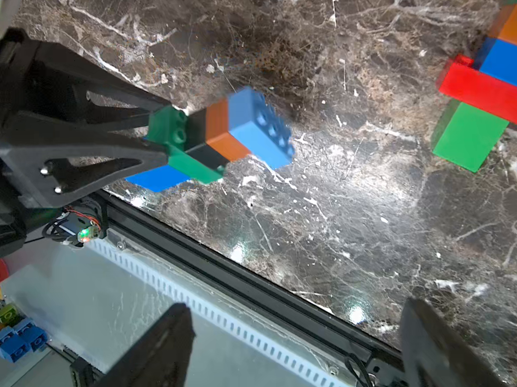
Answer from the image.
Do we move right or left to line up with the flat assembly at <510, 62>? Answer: right
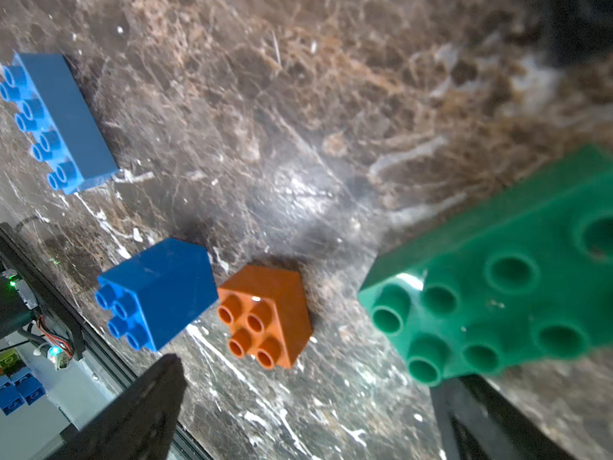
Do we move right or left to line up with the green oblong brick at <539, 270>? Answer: right
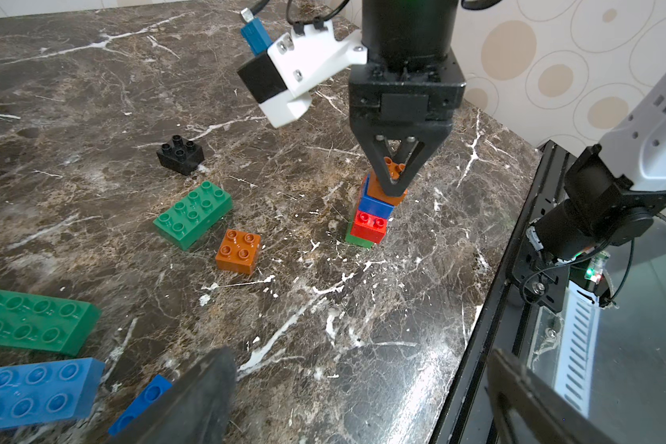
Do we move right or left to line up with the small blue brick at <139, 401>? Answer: left
